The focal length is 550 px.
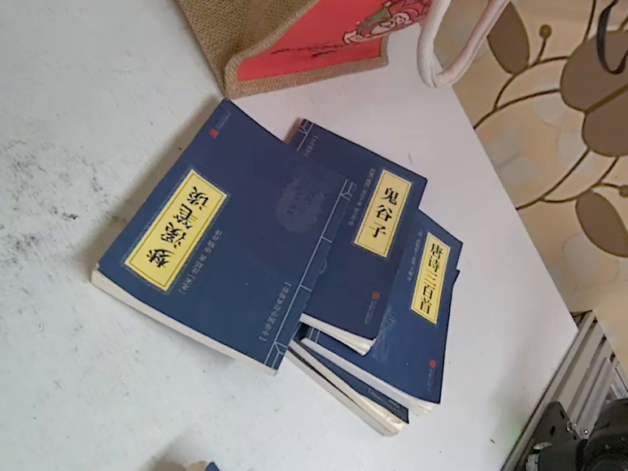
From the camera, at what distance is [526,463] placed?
53.5 cm

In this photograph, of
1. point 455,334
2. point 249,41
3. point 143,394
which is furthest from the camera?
point 455,334

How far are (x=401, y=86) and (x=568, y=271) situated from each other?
1.218ft

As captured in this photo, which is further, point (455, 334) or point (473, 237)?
point (473, 237)

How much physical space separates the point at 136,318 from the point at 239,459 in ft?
0.364

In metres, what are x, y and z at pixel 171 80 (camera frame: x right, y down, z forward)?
(-0.105, -0.112, 0.470)

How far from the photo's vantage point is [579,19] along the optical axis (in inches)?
26.39

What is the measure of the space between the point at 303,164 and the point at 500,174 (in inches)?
17.20

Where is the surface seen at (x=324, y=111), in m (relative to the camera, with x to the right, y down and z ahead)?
(0.016, -0.116, 0.564)

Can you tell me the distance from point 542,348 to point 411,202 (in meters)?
0.292

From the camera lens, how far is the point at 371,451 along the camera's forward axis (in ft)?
1.451

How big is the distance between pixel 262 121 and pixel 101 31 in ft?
0.431

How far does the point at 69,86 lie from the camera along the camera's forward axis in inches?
16.49

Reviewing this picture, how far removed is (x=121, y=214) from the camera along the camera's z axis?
15.78 inches

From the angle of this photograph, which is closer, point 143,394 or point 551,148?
point 143,394

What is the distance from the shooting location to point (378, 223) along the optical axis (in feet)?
1.572

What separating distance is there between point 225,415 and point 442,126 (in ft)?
1.474

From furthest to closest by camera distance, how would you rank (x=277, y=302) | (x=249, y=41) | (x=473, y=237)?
(x=473, y=237) → (x=249, y=41) → (x=277, y=302)

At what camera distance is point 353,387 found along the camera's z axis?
0.430 m

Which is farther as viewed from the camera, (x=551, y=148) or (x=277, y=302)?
(x=551, y=148)

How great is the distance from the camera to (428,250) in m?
0.523

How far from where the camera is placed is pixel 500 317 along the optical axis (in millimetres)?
615

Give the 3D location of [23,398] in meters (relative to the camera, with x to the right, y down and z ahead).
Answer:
(-0.153, 0.085, 0.331)
